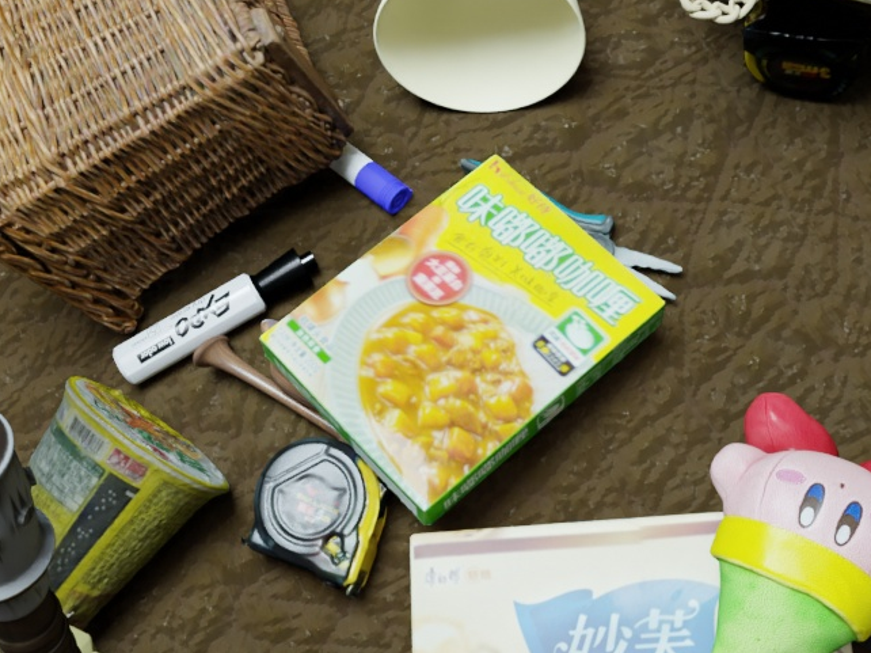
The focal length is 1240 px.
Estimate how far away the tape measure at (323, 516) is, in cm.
65.6
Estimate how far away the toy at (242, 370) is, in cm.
68.6
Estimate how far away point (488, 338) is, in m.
0.637
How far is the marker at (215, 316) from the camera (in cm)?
71.3
